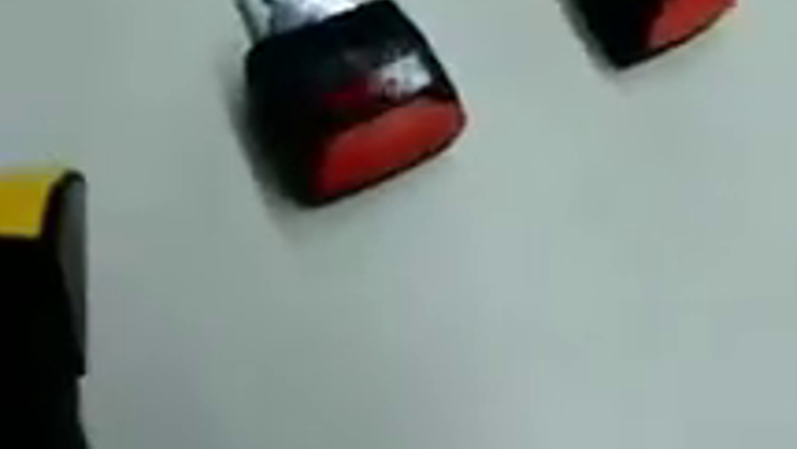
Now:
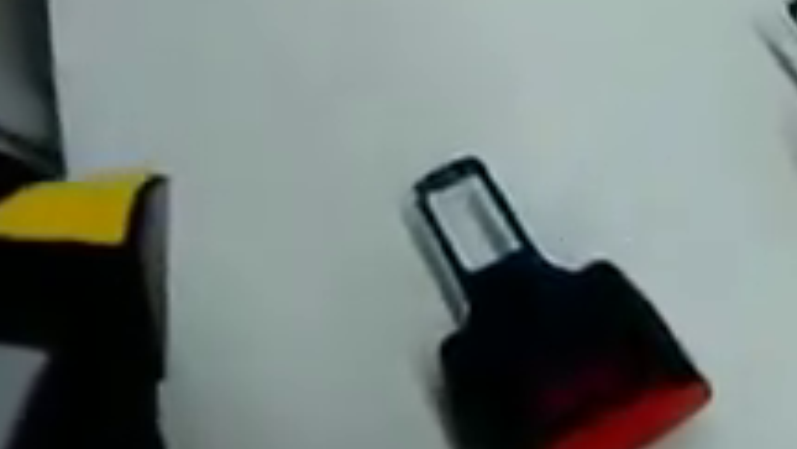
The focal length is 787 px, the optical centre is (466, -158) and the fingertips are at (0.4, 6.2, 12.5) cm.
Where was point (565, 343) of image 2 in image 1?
[350, 63]
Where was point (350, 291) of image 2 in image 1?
[162, 9]
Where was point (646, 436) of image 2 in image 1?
[411, 151]
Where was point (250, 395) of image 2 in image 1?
[69, 96]
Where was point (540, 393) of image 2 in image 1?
[327, 104]
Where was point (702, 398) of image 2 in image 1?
[459, 124]
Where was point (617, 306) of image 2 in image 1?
[395, 36]
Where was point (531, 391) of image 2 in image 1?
[319, 103]
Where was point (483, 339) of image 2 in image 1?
[279, 55]
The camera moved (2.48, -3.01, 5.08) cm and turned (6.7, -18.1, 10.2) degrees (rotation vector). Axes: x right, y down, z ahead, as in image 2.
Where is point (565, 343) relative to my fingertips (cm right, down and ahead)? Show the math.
In image 1: (350, 63)
Lens distortion: too large to triangulate
Depth by eye ~ 14.1 cm
Right of the camera ~ 2.1 cm
Down from the camera ~ 10.6 cm
Offset = (right, down, depth) - fingertips = (2.1, 10.6, 14.1) - (0.4, 6.2, 12.5) = (1.7, 4.4, 1.6) cm
Between the fingers? no
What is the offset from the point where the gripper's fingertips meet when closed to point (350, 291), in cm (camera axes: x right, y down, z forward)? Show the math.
In image 1: (162, 9)
Lens distortion: too large to triangulate
Depth by eye ~ 18.0 cm
Right of the camera ~ -3.0 cm
Down from the camera ~ 11.7 cm
Offset = (right, down, depth) - fingertips = (-3.0, 11.7, 18.0) - (0.4, 6.2, 12.5) = (-3.4, 5.5, 5.5) cm
Between the fingers? no
